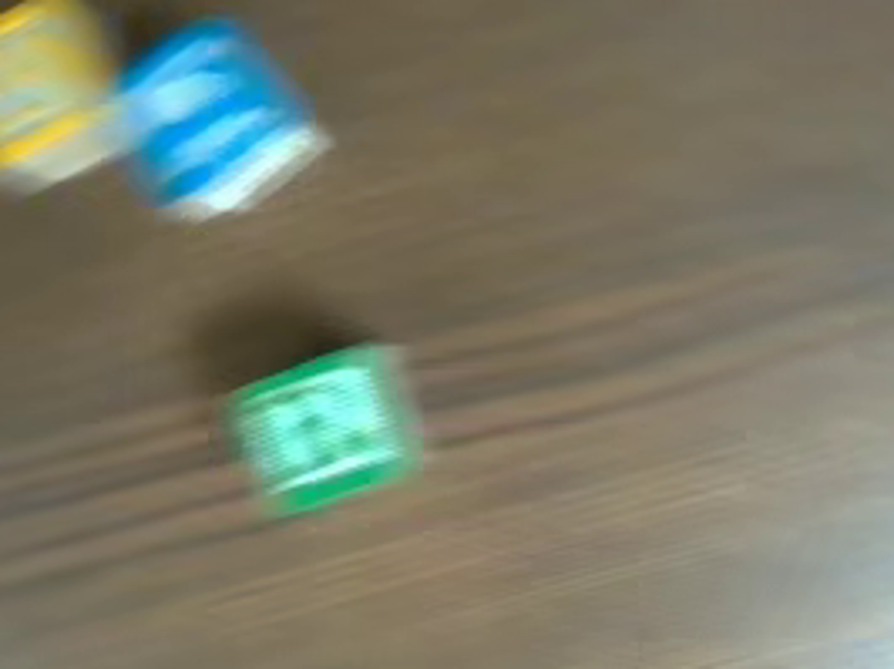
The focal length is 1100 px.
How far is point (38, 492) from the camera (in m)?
0.282
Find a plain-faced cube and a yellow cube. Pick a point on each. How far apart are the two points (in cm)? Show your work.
Plain-faced cube: pixel (324, 418), depth ~ 24.2 cm
Yellow cube: pixel (15, 85), depth ~ 24.5 cm
Difference in the image plane ~ 10.2 cm
Depth difference = 24.5 - 24.2 = 0.3 cm
Total distance = sqrt(difference in the image plane**2 + depth difference**2) = sqrt(10.2**2 + 0.3**2) = 10.2 cm
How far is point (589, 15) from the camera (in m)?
0.262
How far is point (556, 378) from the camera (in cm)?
26.8
